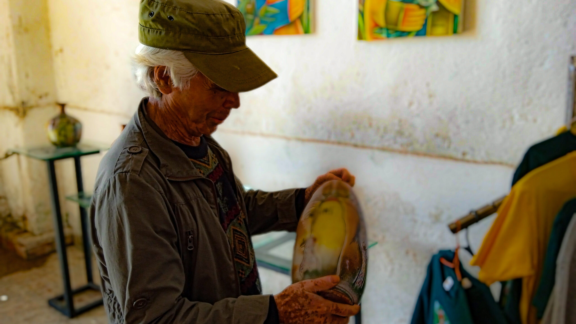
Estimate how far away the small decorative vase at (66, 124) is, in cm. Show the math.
Edges: (64, 103), (64, 147)
True size ≈ 29.0 cm
Size in the image = 147 - 103 = 44 px
Focal length ≈ 460 px
Depth = focal length × true size / size in the image = 460 × 29.0 / 44 = 303.2 cm
